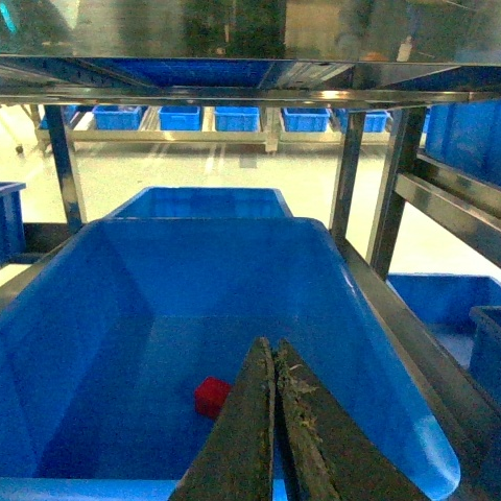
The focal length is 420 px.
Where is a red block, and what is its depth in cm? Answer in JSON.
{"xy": [207, 407], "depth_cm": 47.2}
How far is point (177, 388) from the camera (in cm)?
52.1
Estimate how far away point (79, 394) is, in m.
0.496
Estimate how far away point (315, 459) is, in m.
0.072
